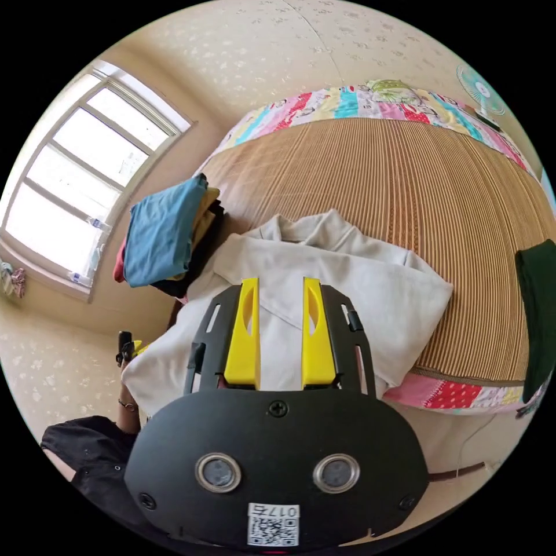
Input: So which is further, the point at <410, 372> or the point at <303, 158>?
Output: The point at <303, 158> is farther.
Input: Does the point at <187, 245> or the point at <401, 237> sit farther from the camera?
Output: The point at <187, 245> is deeper.
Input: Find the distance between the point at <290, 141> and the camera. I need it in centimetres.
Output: I'd estimate 50.3 cm.
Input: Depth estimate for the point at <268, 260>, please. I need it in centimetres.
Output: Roughly 30.3 cm from the viewpoint.
